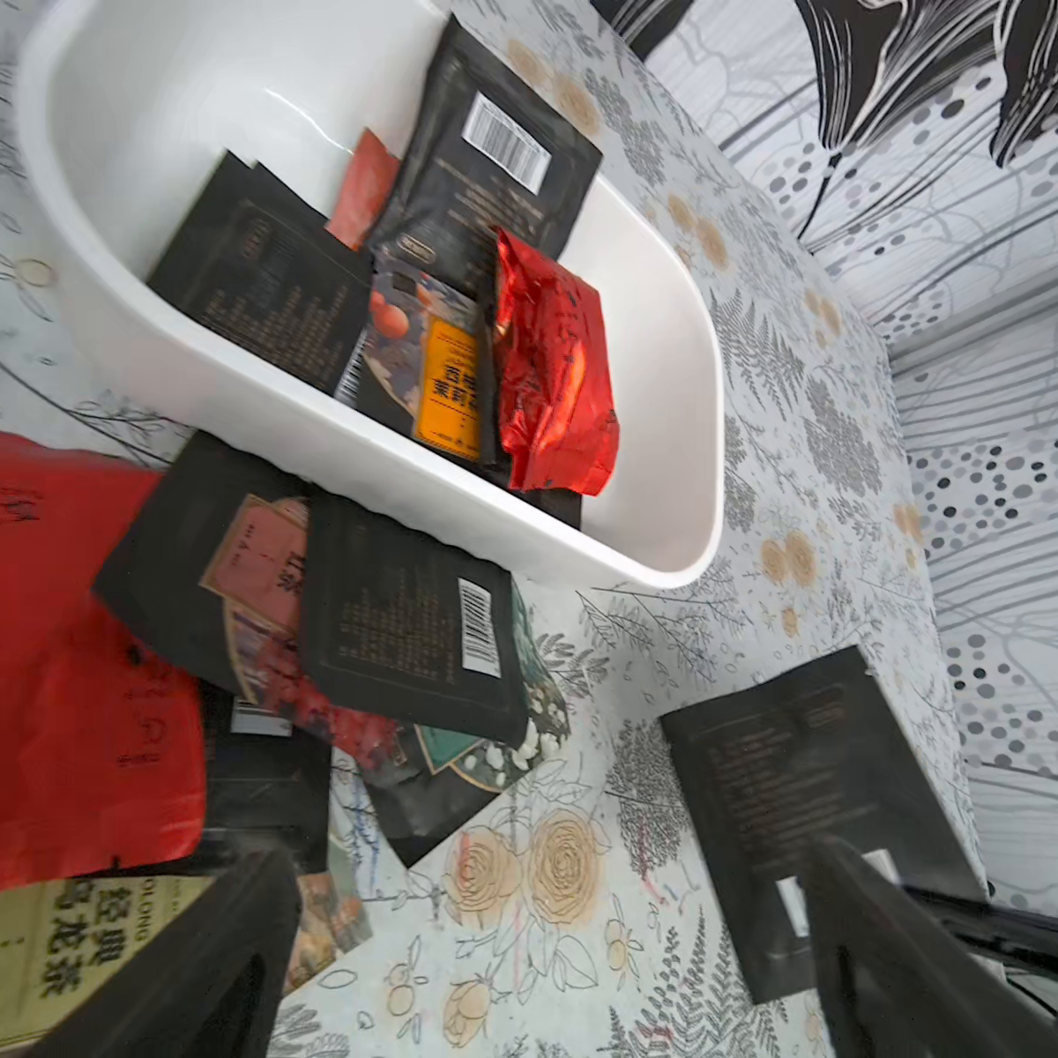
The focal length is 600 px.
With col = 1 - int(2 * x / width), which index would the red tea bag at (370, 174) get, column 0 or column 1?
column 1

Suppose the image is mirrored top-to-bottom; is the shiny red sachet at (558, 428) then positioned lower in it than the barcode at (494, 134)?
no

